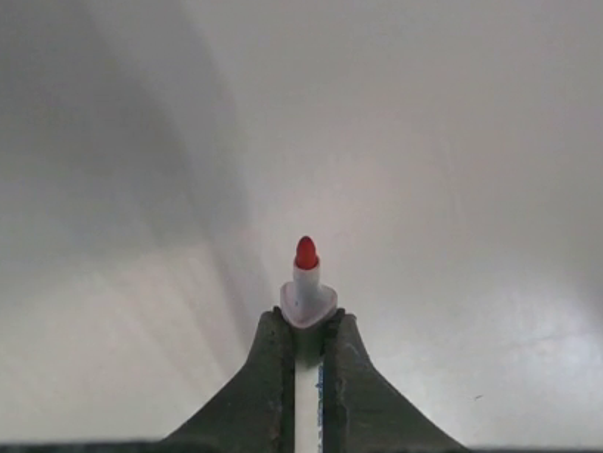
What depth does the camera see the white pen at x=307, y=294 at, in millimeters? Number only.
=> 133
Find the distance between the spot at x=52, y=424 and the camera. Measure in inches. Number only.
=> 6.8
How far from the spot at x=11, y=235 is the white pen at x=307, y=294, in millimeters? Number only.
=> 74
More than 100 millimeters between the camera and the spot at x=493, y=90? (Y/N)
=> Y.
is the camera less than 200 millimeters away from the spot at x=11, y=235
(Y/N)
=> Y.
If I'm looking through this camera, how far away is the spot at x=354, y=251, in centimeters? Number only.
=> 19.1
